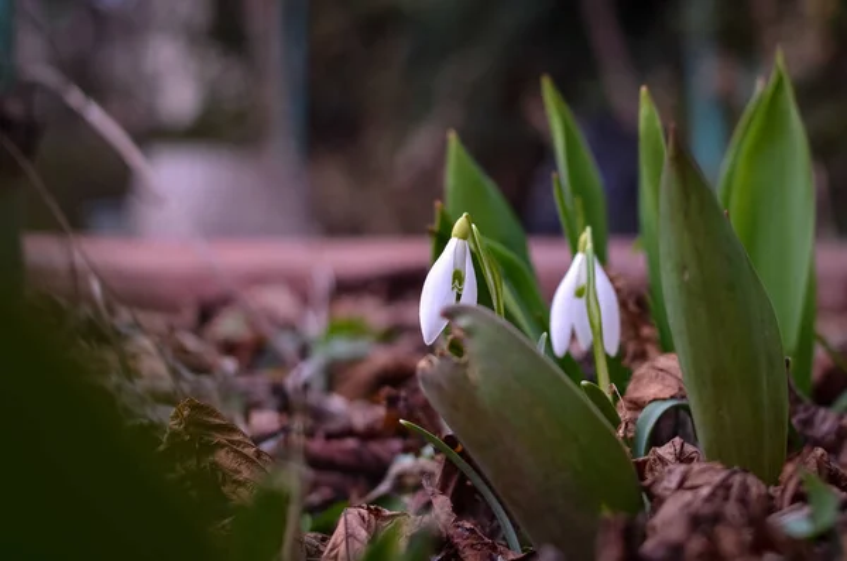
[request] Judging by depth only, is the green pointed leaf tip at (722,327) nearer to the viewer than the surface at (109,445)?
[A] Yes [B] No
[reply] [B]
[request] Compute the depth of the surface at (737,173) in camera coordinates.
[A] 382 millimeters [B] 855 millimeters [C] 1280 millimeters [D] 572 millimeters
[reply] [A]
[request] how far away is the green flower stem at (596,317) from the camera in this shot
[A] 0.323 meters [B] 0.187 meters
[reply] [A]
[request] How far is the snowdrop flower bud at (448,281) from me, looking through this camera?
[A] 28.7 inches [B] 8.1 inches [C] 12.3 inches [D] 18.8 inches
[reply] [C]
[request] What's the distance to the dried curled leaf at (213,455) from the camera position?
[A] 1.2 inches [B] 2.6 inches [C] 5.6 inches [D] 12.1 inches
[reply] [D]
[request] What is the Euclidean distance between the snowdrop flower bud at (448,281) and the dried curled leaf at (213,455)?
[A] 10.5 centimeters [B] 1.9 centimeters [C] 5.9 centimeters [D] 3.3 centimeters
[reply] [C]
